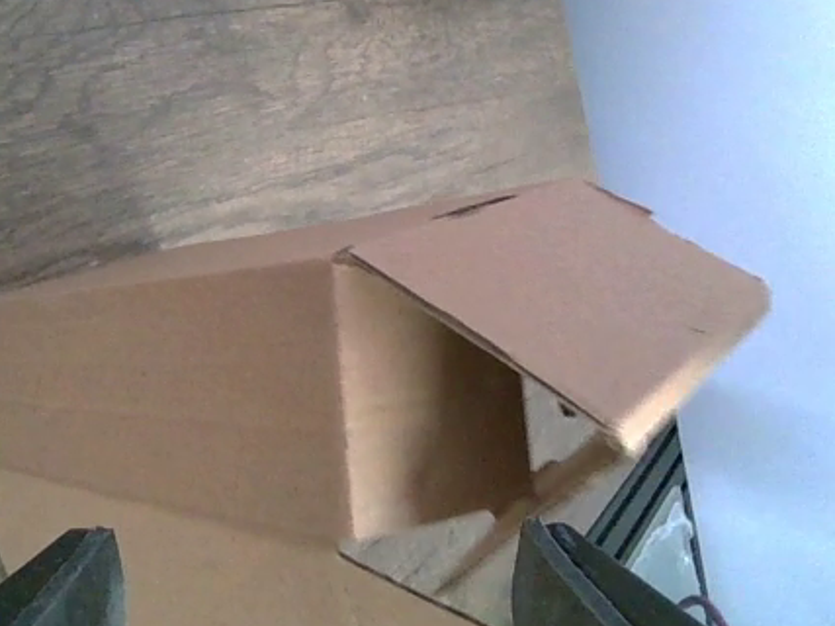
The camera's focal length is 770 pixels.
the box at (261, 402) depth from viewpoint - 5.6 inches.
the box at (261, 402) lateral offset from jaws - Left 0.4 inches.
